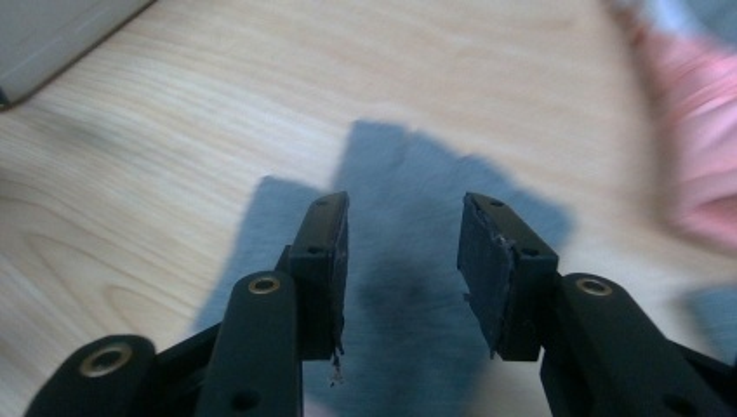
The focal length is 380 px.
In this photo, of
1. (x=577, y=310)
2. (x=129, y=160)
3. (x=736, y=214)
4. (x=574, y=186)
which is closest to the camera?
(x=577, y=310)

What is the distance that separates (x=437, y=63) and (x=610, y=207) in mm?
105

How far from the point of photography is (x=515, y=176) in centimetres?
15.6

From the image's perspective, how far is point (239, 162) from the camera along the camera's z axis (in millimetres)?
170

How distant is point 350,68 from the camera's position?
19.5 centimetres

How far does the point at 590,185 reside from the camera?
15.1 centimetres

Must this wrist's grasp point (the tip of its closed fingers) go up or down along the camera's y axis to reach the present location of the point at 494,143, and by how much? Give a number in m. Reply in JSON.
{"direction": "up", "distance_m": 0.035}

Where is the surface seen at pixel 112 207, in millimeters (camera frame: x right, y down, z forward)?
(-111, 0, 163)

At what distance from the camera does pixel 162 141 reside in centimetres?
17.9

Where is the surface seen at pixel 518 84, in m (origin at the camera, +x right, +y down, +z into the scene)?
(0.073, -0.060, 0.182)

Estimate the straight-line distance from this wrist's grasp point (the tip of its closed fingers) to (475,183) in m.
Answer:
0.053

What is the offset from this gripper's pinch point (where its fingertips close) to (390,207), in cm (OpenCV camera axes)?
(0.0, -0.7, 3.5)

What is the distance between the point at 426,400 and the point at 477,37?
17.7 cm

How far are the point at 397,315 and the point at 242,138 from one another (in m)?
0.109

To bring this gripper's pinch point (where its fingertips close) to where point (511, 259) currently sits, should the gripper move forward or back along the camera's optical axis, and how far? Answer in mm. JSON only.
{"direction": "back", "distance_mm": 41}

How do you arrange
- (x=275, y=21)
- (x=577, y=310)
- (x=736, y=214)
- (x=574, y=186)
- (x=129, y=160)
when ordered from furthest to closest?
(x=275, y=21) → (x=129, y=160) → (x=574, y=186) → (x=736, y=214) → (x=577, y=310)

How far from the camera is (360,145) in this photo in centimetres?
16.7

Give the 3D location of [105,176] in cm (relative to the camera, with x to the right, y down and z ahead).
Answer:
(-12.0, -1.4, 17.1)

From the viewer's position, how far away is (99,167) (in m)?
0.174

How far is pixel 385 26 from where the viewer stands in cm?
21.0

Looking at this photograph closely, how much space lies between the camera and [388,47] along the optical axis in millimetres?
201

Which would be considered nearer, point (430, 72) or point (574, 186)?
point (574, 186)

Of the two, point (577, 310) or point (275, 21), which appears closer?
point (577, 310)

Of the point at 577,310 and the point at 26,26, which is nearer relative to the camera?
the point at 577,310

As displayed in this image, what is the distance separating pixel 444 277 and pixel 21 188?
0.626ft

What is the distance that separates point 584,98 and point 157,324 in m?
0.203

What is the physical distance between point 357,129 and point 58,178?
0.457 feet
